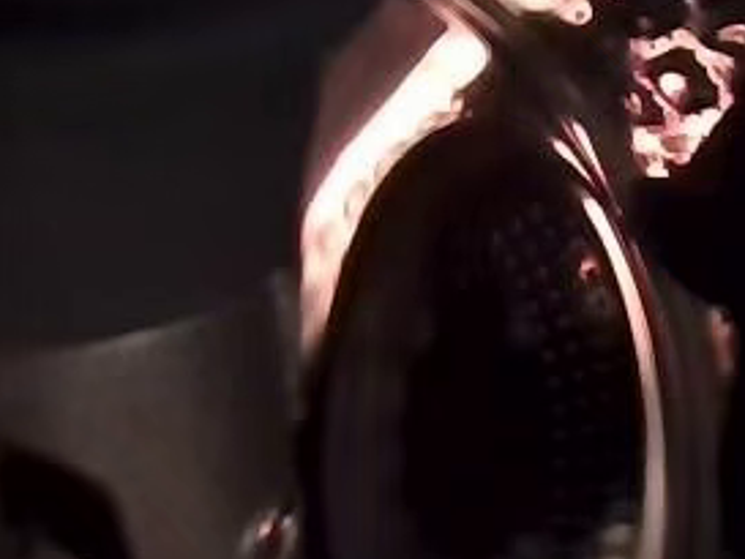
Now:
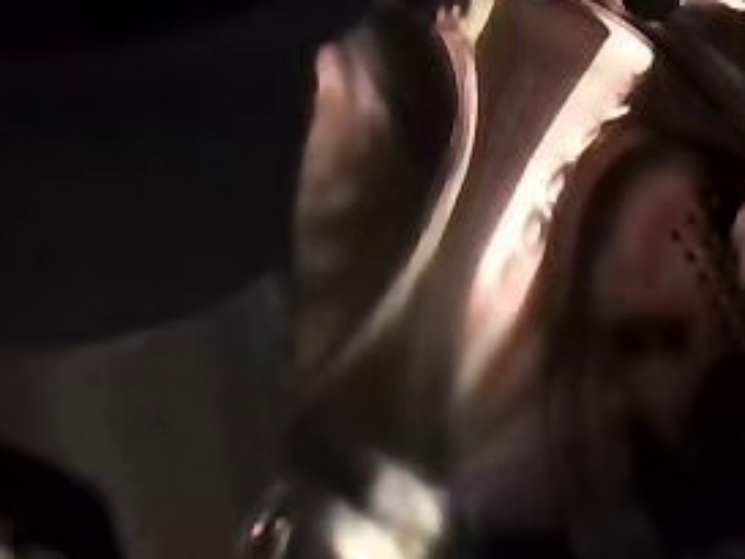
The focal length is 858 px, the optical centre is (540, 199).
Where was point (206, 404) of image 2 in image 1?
on the gripper
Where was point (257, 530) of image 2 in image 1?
on the gripper
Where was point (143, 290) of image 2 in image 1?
on the gripper
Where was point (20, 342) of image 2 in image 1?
on the gripper
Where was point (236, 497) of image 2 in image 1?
on the gripper
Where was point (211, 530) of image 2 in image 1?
on the gripper
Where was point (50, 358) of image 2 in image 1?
on the gripper
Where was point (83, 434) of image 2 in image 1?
on the gripper
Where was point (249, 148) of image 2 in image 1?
on the gripper
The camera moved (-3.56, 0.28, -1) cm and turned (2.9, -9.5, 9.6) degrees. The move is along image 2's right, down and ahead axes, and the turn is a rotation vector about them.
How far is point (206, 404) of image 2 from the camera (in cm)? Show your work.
Match in image 1: it moves with the camera, so can't triangulate
Depth by eye ~ 7.2 cm
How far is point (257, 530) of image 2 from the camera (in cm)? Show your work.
Match in image 1: it moves with the camera, so can't triangulate
Depth by eye ~ 8.5 cm
